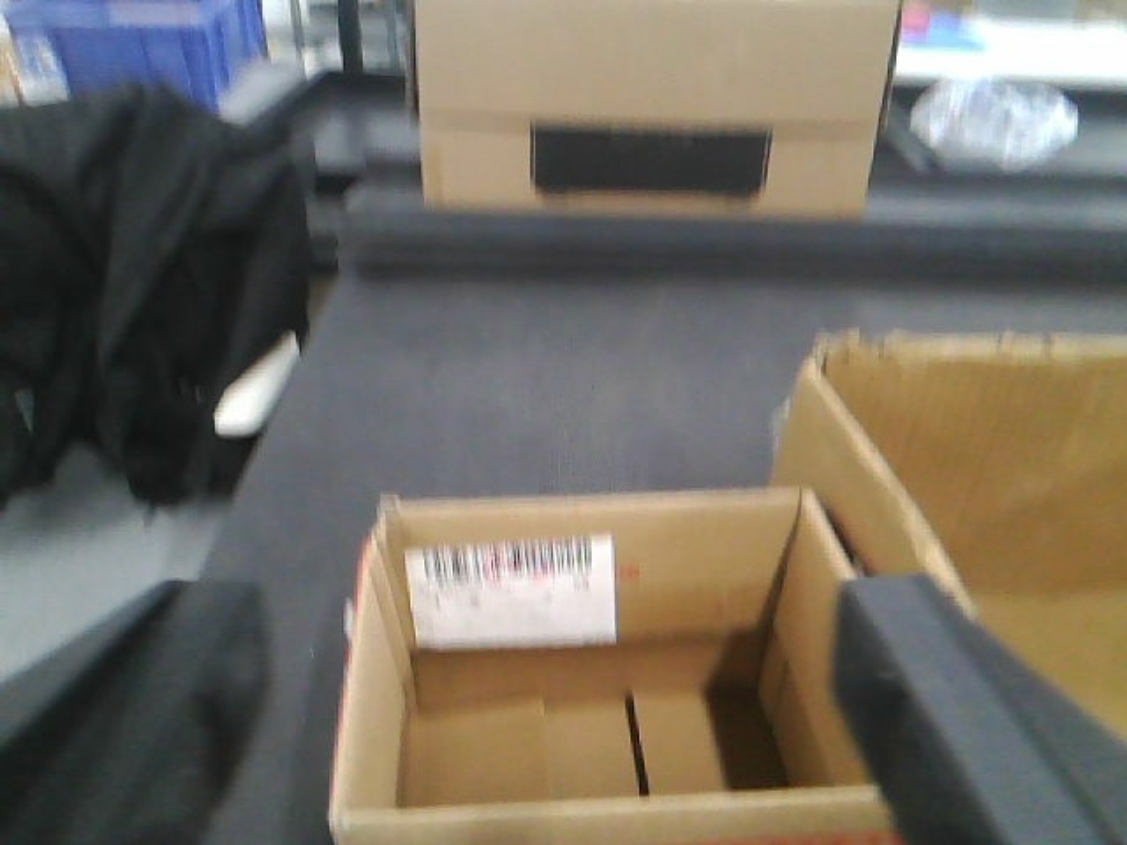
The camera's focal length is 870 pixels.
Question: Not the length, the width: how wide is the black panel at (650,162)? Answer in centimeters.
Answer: about 6cm

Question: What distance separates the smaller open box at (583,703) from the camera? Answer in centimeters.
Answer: about 48cm

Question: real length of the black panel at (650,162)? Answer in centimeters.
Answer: about 24cm

